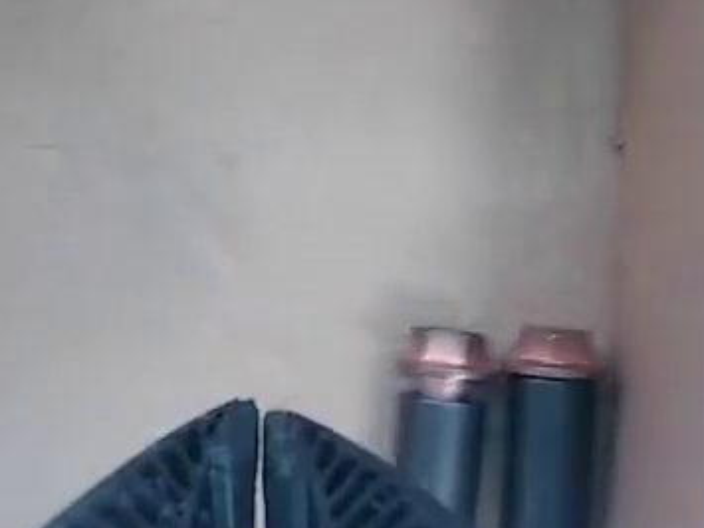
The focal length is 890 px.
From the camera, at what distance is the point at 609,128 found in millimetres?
184

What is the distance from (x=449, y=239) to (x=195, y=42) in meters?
0.07

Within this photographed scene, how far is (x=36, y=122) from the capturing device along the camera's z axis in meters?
0.20

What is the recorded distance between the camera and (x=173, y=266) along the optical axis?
0.20 metres

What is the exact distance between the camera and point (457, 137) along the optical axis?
18.7 centimetres

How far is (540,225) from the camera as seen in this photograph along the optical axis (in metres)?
0.18

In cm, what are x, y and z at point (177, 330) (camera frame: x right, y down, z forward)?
(-3.8, 1.4, 19.4)

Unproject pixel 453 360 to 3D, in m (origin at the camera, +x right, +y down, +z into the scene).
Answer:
(0.020, 0.019, 0.179)

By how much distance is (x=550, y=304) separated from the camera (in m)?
0.18

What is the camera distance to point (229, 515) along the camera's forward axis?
11.1cm

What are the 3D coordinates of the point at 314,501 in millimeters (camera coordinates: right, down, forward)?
(-5, 29, 108)

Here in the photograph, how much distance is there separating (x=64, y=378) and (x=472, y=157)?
10.1 centimetres

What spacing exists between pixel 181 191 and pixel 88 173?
0.02 metres

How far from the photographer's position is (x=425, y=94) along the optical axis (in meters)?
0.19

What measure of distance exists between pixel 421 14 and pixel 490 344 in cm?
7.1

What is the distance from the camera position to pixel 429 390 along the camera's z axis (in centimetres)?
17.9

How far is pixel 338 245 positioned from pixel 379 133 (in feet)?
0.08
